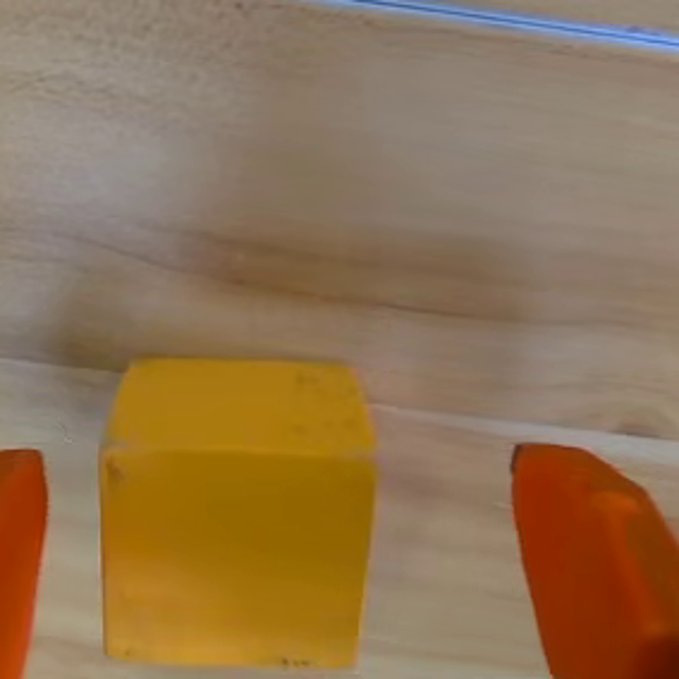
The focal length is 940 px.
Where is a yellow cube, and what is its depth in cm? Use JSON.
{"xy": [237, 512], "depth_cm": 13.2}
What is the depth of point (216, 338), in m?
0.17
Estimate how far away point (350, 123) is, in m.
0.15
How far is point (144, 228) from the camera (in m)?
0.16
